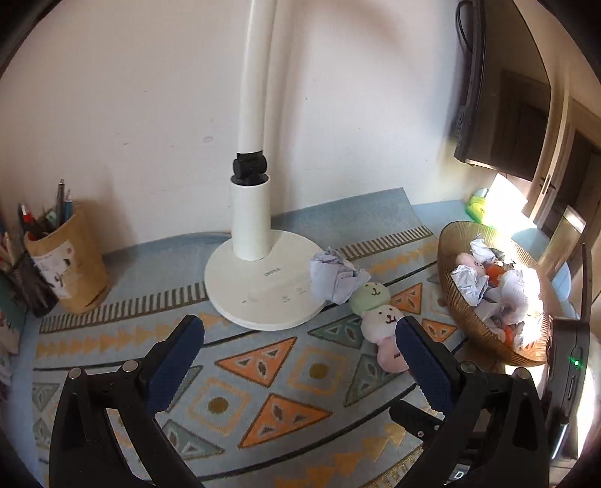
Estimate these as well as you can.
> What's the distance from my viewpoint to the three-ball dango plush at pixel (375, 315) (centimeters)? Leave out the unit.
21.9
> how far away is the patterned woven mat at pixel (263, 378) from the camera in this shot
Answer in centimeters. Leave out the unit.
18.9
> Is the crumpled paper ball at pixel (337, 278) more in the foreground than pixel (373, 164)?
yes
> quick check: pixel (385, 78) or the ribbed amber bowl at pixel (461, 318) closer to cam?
ribbed amber bowl at pixel (461, 318)
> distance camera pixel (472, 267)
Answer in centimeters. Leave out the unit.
23.1
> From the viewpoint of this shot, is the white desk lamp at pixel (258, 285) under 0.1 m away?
no
